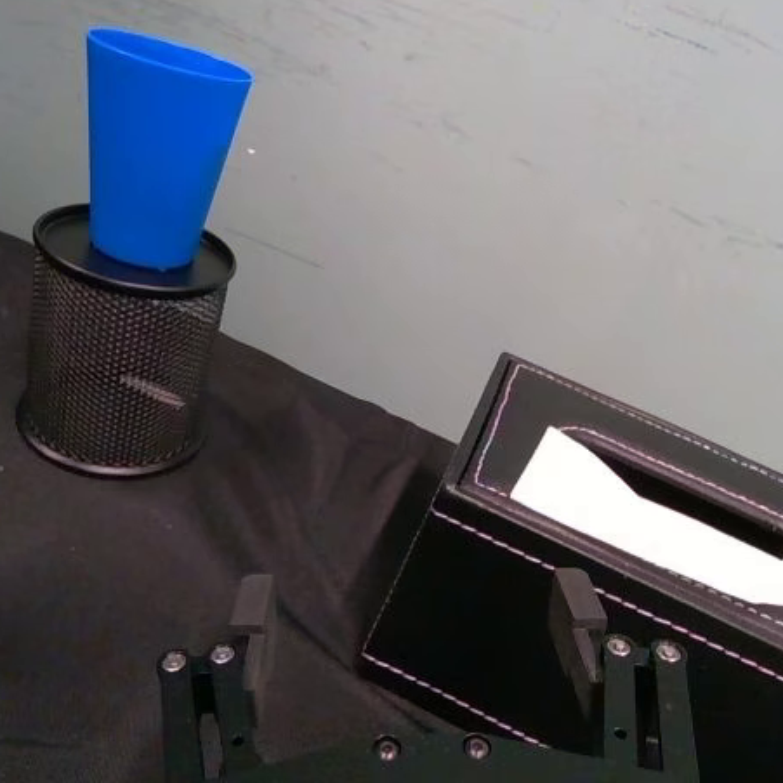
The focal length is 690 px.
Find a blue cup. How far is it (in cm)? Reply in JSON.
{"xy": [167, 101], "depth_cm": 24.1}
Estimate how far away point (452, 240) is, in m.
0.661
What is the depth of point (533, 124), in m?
0.598
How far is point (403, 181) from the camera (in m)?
0.654
